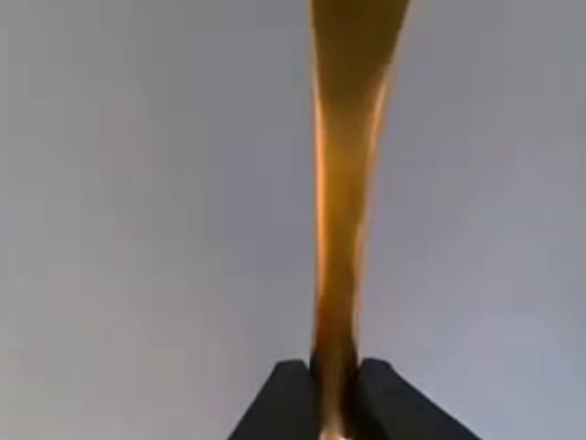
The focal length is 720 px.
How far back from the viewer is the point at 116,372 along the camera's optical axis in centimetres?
13.6

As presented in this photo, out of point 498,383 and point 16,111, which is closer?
point 16,111

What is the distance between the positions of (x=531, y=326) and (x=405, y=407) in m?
0.06

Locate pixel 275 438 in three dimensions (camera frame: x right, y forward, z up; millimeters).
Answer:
(-2, 78, -24)

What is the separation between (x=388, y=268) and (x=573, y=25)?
0.161ft

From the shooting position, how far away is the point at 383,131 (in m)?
0.12

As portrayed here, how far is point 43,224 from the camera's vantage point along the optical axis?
0.12 m

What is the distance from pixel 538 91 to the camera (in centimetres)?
12.0

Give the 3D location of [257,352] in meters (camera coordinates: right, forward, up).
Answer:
(-0.007, 0.138, -0.026)

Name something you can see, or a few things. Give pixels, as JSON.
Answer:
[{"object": "thin orange utensil", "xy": [354, 109]}]

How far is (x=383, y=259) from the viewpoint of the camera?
0.13 meters

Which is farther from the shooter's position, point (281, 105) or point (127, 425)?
point (127, 425)

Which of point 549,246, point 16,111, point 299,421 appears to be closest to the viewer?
point 299,421

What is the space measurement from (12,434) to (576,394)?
4.58 inches

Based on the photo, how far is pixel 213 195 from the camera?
4.81 inches

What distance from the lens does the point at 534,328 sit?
14.1 centimetres

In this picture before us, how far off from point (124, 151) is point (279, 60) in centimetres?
2.9

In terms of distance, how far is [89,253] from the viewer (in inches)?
4.91
